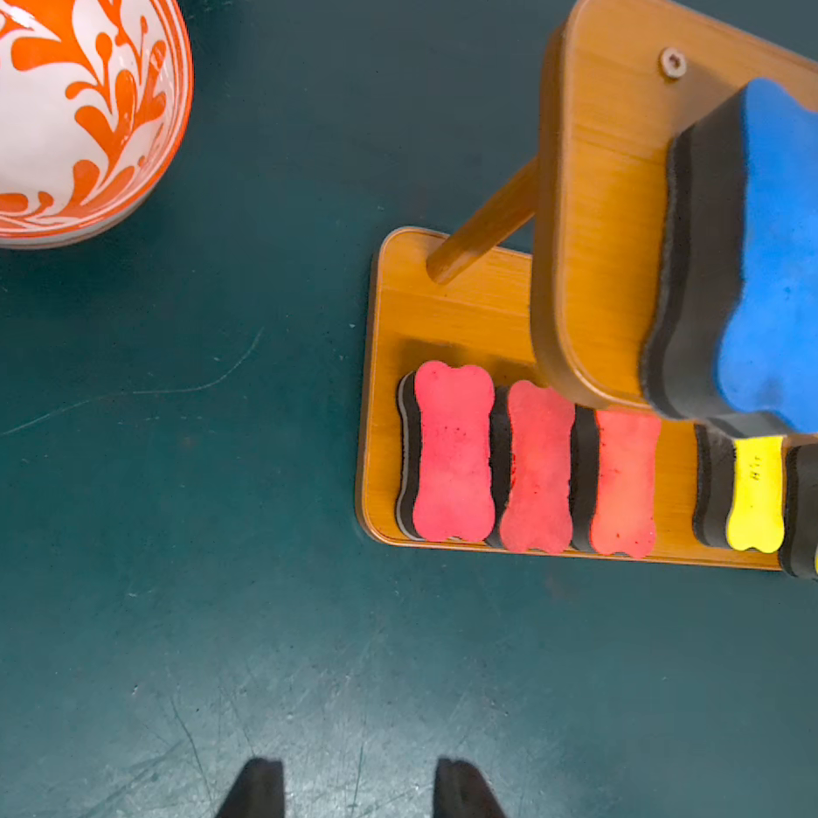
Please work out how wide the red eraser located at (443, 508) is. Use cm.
Looks like 3.6 centimeters.
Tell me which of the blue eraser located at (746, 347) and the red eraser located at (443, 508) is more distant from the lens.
The red eraser is more distant.
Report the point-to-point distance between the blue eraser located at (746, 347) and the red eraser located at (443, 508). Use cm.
Best guess: 13.6 centimeters.
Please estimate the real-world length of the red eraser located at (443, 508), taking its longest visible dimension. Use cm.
I make the red eraser located at (443, 508) about 6.9 centimeters.
